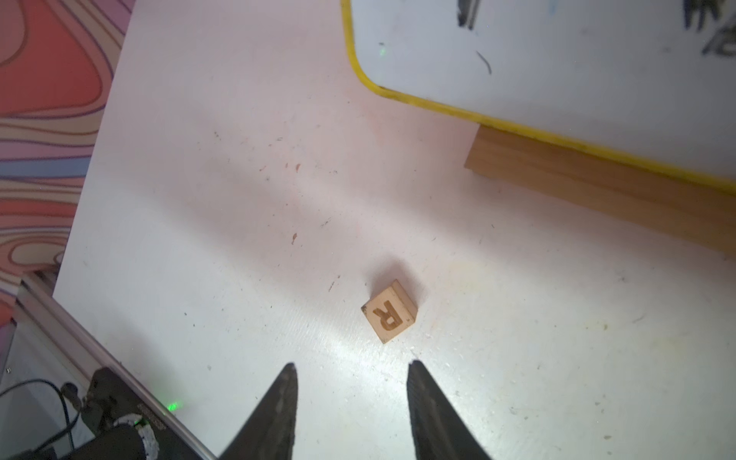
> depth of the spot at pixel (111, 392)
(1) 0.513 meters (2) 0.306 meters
2
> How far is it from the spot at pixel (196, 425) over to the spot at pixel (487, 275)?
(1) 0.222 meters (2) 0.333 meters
2
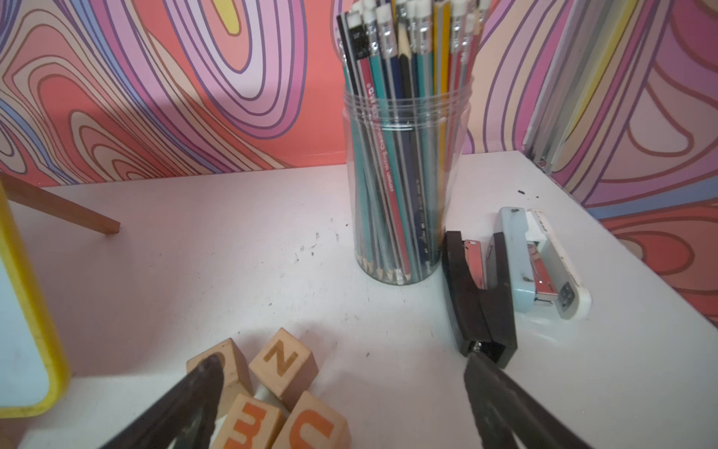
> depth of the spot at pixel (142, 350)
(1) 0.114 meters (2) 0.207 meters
2
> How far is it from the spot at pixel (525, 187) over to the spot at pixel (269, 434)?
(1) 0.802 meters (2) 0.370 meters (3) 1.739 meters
2
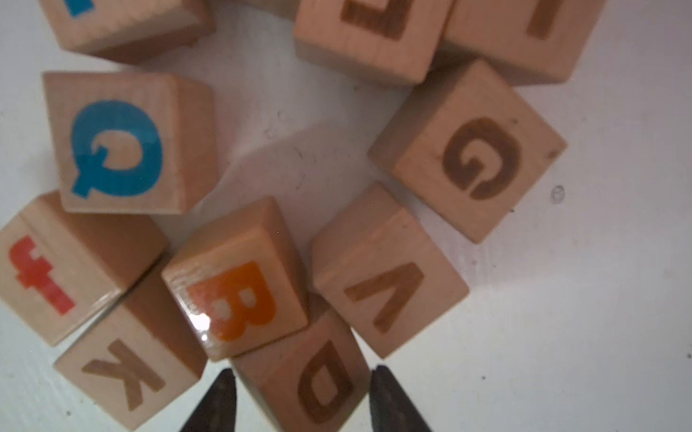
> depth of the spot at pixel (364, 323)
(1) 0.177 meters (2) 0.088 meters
2
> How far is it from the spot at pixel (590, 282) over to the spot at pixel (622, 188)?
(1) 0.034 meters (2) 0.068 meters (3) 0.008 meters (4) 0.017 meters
1
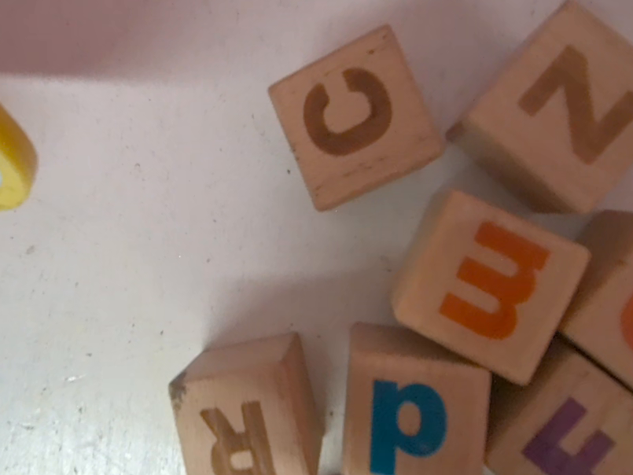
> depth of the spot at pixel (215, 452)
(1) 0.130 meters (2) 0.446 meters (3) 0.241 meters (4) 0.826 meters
1
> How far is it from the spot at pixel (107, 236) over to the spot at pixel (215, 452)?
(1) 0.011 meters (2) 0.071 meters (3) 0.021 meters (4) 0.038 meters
2
